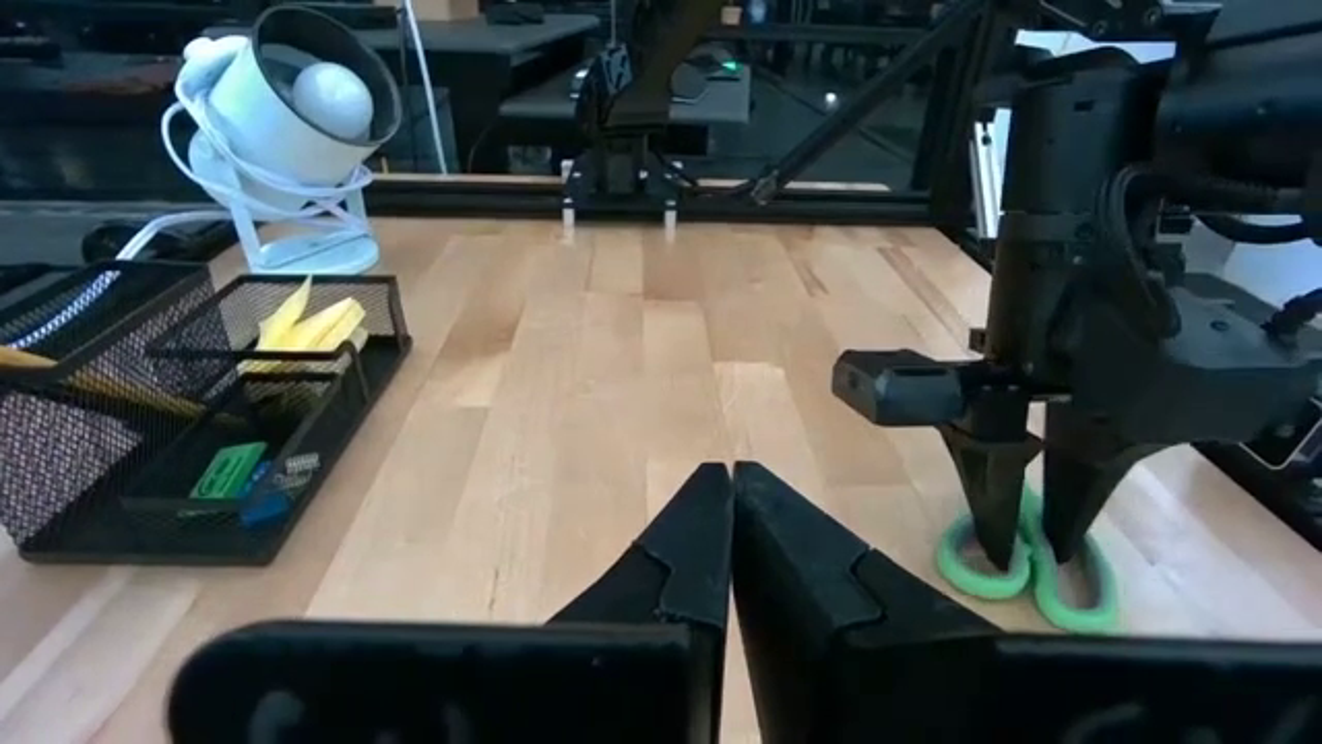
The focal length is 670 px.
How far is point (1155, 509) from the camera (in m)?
0.353
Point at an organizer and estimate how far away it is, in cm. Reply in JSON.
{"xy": [158, 393], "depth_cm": 31.3}
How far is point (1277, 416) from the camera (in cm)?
21.0
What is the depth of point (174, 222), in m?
0.504
